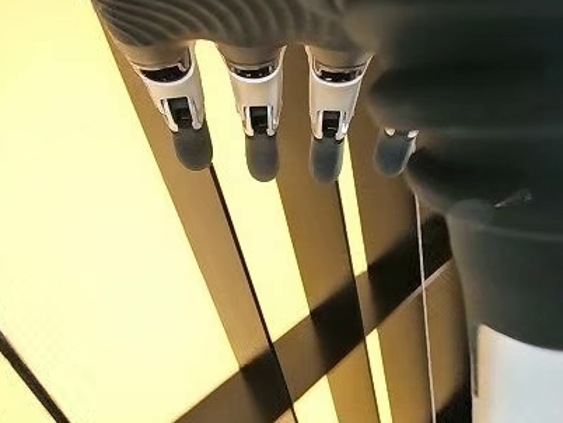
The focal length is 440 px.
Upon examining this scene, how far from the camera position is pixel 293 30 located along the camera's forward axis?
0.082 metres

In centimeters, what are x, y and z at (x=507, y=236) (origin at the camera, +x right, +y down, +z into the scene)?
(3.4, 0.4, 6.7)

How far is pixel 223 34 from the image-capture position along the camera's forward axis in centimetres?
8.6

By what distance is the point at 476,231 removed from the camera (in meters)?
0.070

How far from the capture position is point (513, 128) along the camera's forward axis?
0.059 meters

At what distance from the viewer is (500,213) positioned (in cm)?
6.5

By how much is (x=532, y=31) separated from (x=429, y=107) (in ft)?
0.048

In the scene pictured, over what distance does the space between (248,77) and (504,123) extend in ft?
0.344

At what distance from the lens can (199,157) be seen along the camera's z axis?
0.166m

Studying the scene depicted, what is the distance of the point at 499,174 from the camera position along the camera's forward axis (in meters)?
0.063

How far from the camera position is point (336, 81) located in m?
0.150

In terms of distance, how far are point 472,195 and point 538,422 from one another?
57 mm

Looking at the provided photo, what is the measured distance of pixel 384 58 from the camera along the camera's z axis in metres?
0.068

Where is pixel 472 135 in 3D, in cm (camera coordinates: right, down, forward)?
(2.6, -1.0, 6.3)

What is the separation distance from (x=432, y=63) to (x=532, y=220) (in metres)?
0.026

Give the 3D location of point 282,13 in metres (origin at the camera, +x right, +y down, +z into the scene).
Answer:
(0.000, -0.032, 0.078)
